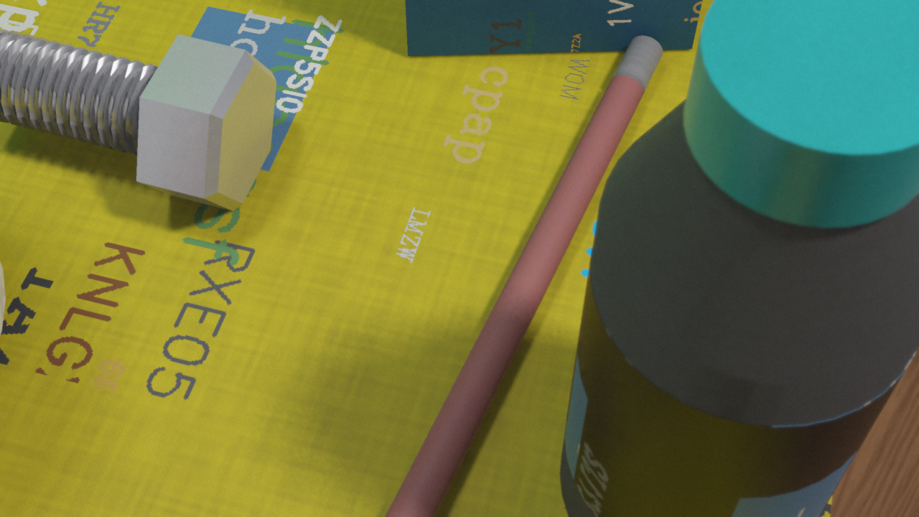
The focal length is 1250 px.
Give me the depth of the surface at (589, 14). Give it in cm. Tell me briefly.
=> Maybe 28.4 cm.
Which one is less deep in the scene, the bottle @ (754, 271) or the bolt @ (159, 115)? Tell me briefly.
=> The bottle is nearer.
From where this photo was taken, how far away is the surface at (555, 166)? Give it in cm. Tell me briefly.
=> Its depth is about 27.4 cm.
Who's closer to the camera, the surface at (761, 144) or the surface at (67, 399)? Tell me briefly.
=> Pretty sure it's the surface at (761, 144).
